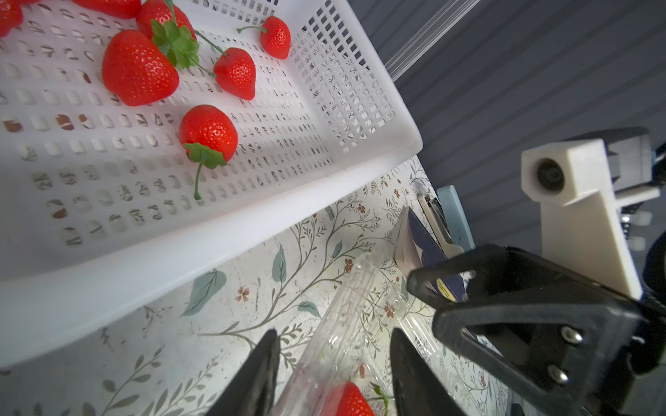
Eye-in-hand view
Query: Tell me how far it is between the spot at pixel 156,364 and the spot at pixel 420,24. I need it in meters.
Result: 0.77 meters
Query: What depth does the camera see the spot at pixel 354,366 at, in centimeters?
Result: 22 centimeters
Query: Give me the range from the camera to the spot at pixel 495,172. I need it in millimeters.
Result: 566 millimeters
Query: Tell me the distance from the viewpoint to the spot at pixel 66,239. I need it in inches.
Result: 5 inches
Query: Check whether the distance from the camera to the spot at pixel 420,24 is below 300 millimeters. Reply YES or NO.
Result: NO
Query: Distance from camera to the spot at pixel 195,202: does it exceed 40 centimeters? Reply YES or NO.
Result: NO
